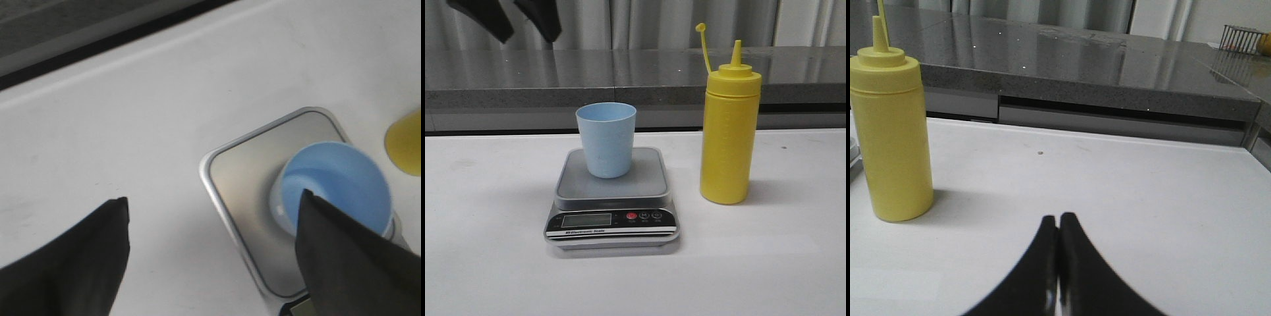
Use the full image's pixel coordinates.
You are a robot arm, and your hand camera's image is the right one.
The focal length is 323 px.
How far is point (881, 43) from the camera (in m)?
0.280
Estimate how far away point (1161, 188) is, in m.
0.457
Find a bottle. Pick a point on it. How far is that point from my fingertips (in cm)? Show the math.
Where the fingertips would meet: at (1066, 239), depth ≈ 11.7 cm
Bottle: at (891, 135), depth ≈ 29.1 cm
Forward = object depth − fingertip depth = 29.1 − 11.7 = 17.4 cm
Right of the fingertips ≈ -15.1 cm
Down from the fingertips ≈ -4.5 cm
Distance = √(forward² + right² + down²) = √(17.4² + (-15.1)² + (-4.5)²) = 23.5 cm
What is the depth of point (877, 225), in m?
0.334
